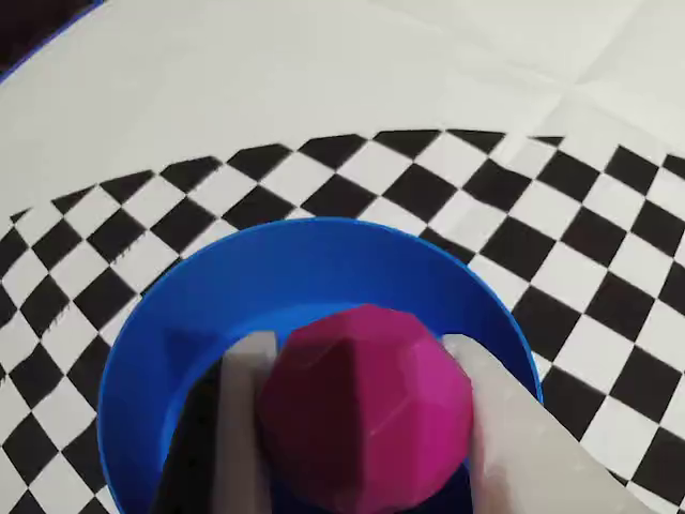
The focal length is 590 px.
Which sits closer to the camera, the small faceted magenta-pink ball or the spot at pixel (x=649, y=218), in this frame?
small faceted magenta-pink ball
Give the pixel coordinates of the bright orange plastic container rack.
Can't see any bright orange plastic container rack.
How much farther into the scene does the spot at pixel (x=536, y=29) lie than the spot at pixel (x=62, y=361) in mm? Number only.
98
